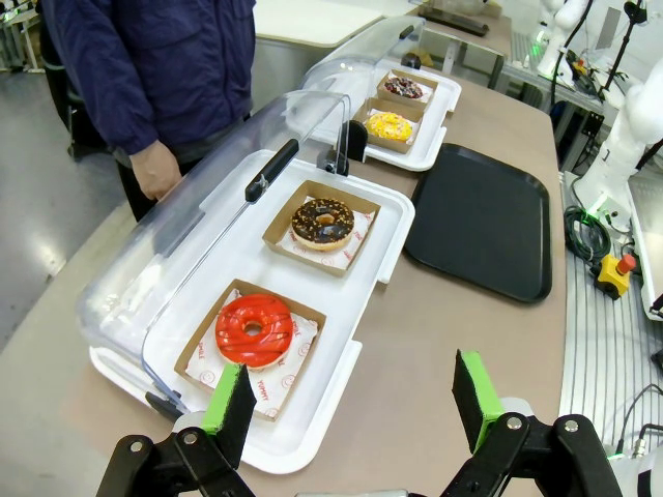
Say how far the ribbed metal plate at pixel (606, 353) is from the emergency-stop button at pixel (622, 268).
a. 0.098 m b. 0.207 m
b
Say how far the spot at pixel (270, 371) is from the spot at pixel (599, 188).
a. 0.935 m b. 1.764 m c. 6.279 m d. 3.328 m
a
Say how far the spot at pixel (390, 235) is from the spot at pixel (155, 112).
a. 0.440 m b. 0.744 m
a
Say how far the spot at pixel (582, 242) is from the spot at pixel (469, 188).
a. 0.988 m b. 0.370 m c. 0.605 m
b
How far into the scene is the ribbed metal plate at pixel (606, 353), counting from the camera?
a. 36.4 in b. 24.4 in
b
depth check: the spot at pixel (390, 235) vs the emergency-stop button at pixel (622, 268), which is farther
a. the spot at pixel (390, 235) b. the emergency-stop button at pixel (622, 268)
b
